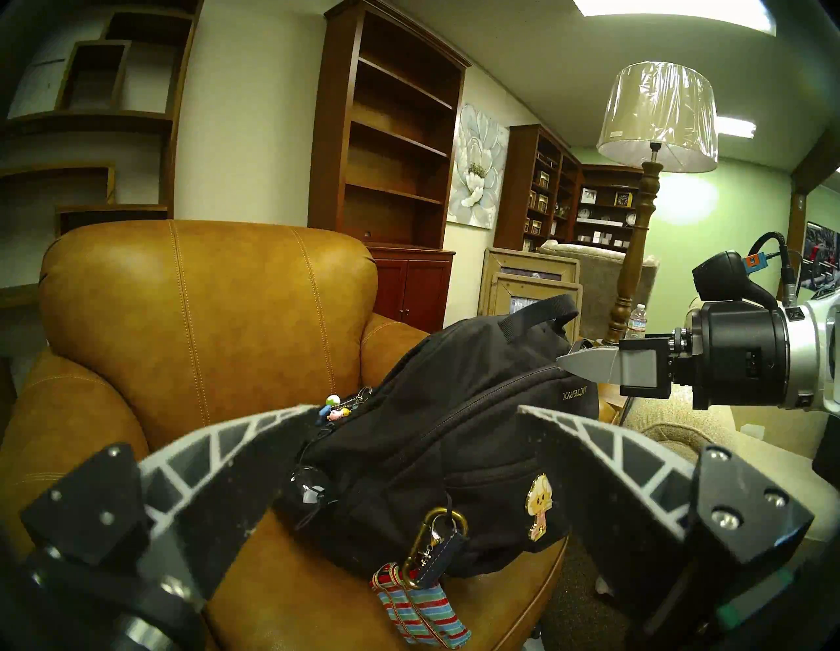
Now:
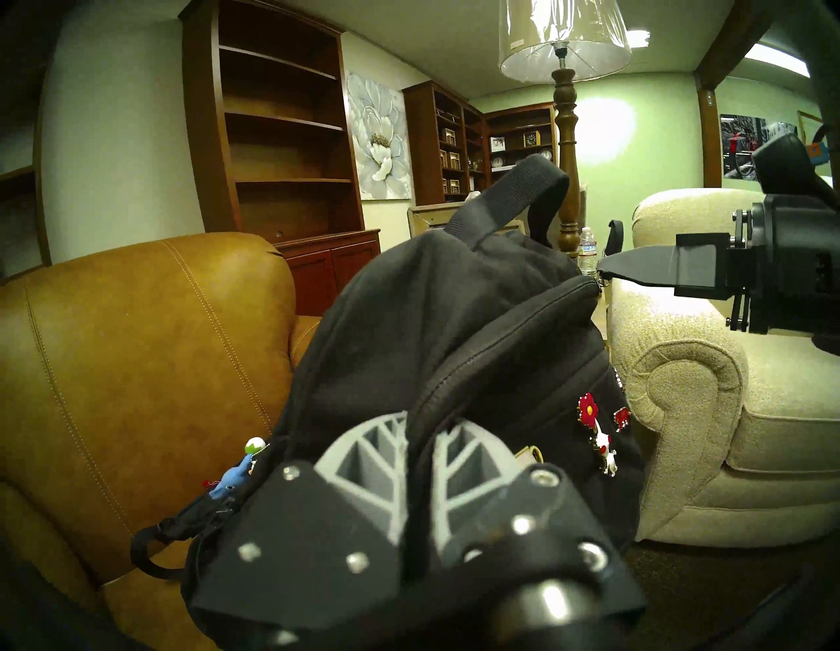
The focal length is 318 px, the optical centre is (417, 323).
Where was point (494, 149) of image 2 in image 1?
[584, 200]
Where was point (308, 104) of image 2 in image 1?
[421, 125]
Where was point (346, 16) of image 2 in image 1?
[478, 54]
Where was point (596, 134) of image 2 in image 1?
[687, 211]
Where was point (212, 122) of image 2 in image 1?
[338, 124]
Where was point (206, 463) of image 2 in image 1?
[282, 402]
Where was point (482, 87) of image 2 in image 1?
[587, 139]
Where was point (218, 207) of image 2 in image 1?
[325, 200]
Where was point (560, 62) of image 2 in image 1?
[652, 154]
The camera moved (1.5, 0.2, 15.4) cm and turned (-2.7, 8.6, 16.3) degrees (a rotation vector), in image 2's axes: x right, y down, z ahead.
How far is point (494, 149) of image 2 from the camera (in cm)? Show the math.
Match in image 1: (584, 200)
Lens distortion: small
Corrected for the turn = (584, 200) rotated by (2.7, -8.6, -16.3) degrees = (490, 156)
Parallax in y = 156 - 149 = 7 px, too small to triangulate
Depth ~ 406.7 cm
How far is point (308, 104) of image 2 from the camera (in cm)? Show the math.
Match in image 1: (421, 125)
Lens distortion: too large to triangulate
Depth ~ 190.3 cm
